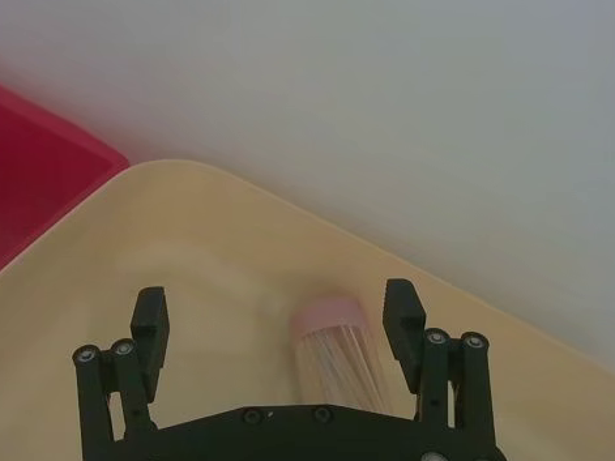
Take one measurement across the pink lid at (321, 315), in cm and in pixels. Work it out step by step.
Actual span ≈ 4.5 cm
Edges: (291, 321), (362, 309)
Apparent span = √((362 − 291)² + (321 − 309)²) = 72 px
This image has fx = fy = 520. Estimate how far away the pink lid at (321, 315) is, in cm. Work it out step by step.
Depth = focal length × actual span / apparent span = 520 × 4.5 / 72 = 32.5 cm
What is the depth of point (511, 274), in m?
0.298
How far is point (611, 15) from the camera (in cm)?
20.9
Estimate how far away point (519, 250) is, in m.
0.286
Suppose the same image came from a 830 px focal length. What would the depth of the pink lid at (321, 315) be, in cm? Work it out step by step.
Depth = focal length × actual span / apparent span = 830 × 4.5 / 72 = 51.9 cm
